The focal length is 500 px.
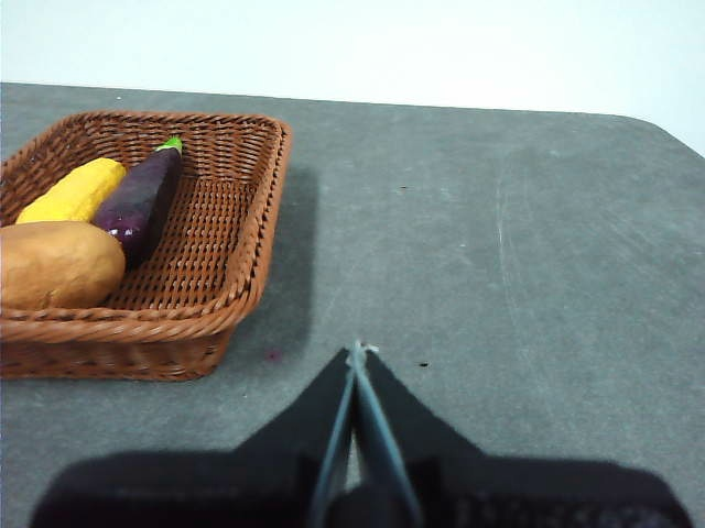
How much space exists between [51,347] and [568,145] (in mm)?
577

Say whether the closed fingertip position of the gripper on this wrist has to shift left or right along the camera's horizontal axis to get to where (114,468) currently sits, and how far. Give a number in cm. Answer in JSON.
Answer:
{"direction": "left", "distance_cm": 2.7}

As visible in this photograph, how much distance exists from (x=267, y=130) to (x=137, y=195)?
13.6 centimetres

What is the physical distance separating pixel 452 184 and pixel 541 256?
0.453ft

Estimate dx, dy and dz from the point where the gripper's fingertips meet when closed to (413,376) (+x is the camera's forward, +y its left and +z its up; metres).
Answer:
(0.149, -0.030, -0.039)

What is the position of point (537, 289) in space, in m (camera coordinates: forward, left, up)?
(0.358, -0.126, -0.020)

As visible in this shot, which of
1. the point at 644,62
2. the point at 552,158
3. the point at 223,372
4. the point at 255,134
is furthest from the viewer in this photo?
the point at 644,62

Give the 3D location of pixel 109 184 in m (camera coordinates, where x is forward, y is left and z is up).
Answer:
(0.361, 0.182, 0.057)

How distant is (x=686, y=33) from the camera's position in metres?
0.639

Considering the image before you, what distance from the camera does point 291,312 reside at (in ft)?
1.058

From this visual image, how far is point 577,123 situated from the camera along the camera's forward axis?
684mm

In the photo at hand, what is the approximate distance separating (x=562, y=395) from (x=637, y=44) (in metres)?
0.576

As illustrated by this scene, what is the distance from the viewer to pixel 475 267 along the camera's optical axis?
1.237ft

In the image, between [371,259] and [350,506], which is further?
[371,259]

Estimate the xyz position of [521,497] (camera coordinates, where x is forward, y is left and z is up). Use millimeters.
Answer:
(53, -17, -25)

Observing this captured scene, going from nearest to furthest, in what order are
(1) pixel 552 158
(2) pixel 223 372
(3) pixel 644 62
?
(2) pixel 223 372
(1) pixel 552 158
(3) pixel 644 62

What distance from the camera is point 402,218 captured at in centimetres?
43.5

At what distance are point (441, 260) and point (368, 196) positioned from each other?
116 mm

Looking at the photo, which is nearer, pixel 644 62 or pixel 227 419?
pixel 227 419

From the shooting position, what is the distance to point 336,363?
11.6cm

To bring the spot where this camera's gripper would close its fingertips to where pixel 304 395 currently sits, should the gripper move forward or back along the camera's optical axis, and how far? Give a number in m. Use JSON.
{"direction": "back", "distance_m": 0.035}

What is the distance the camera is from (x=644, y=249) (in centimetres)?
41.3

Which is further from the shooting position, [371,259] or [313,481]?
[371,259]

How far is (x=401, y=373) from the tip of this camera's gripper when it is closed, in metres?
0.158

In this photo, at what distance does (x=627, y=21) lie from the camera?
2.086 feet

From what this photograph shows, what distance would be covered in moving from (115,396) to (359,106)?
53.5 cm

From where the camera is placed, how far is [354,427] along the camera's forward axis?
11.6 centimetres
